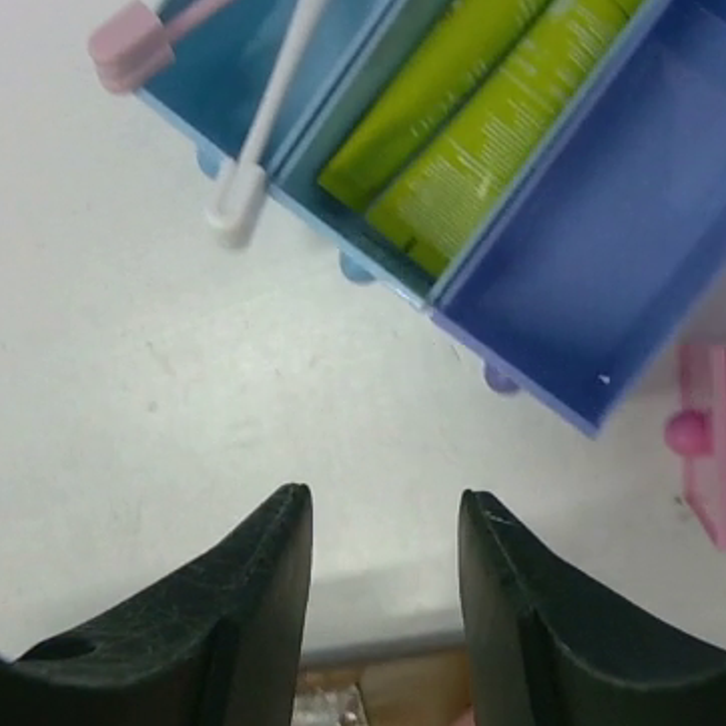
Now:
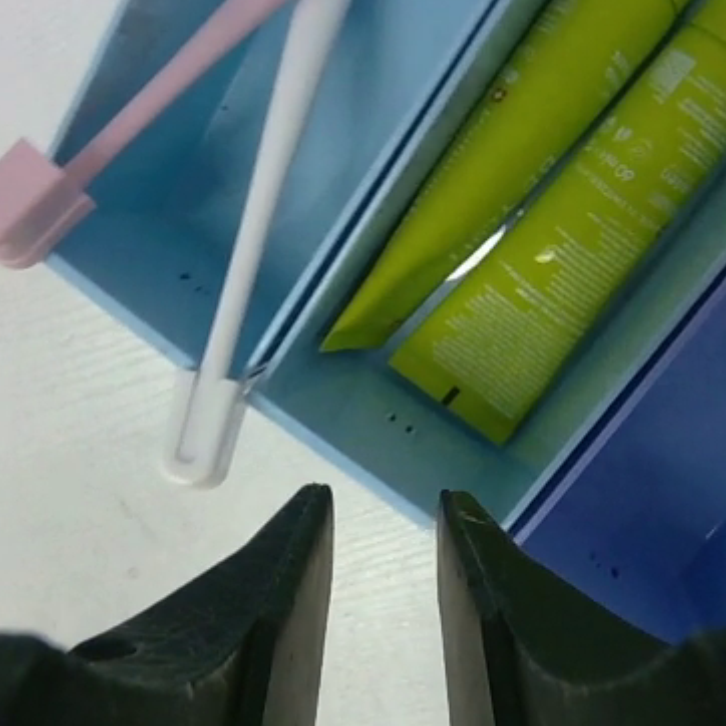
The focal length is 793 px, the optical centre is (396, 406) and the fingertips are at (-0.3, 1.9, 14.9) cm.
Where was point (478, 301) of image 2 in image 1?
[431, 168]
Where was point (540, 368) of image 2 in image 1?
[472, 218]
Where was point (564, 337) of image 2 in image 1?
[489, 193]
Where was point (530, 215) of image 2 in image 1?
[468, 104]
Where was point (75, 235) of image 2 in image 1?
[159, 78]
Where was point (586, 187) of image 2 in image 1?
[507, 82]
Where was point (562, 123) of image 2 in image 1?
[489, 36]
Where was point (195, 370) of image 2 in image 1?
[236, 161]
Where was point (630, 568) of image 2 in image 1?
[531, 381]
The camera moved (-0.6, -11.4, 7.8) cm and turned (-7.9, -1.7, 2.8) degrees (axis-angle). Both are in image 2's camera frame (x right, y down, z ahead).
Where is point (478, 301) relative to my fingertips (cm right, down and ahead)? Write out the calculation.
Same point in image 1: (431, 168)
Lens distortion: small
With the camera's turn undone = (431, 168) rotated by (7.9, 1.7, -2.8) degrees = (442, 40)
Shift in y = 40 - 301 = -261 px
Pixels from centre = 40 - 406 = -366 px
Depth = (focal length * move down - pixels from centre * move ahead) / shift = (793 * (-11.4) - (-366) * 7.8) / (-261) = (-9040.2 - (-2854.8)) / (-261) = -6185.4 / (-261) = 23.7 cm
Right of the camera = (x - centre x) * depth / focal length = (478 - 396) * 23.7 / 793 = 2.5 cm
Down from the camera = (y - centre y) * depth / focal length = (301 - 406) * 23.7 / 793 = -3.1 cm
From the fingertips = (right, down, depth) - fingertips = (2.5, -3.1, 23.7) - (-0.3, 1.9, 14.9) = (2.8, -5.0, 8.8) cm
Between the fingers? no
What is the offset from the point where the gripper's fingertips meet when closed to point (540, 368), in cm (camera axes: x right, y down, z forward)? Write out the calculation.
Same point in image 1: (472, 218)
Lens distortion: small
With the camera's turn undone = (472, 218) rotated by (7.9, 1.7, -2.8) degrees = (487, 93)
Shift in y = 93 - 368 = -275 px
Pixels from centre = 93 - 406 = -313 px
Depth = (focal length * move down - pixels from centre * move ahead) / shift = (793 * (-11.4) - (-313) * 7.8) / (-275) = (-9040.2 - (-2441.4)) / (-275) = -6598.8 / (-275) = 24.0 cm
Right of the camera = (x - centre x) * depth / focal length = (540 - 396) * 24.0 / 793 = 4.4 cm
Down from the camera = (y - centre y) * depth / focal length = (368 - 406) * 24.0 / 793 = -1.2 cm
From the fingertips = (right, down, depth) - fingertips = (4.4, -1.2, 24.0) - (-0.3, 1.9, 14.9) = (4.7, -3.1, 9.1) cm
Between the fingers? no
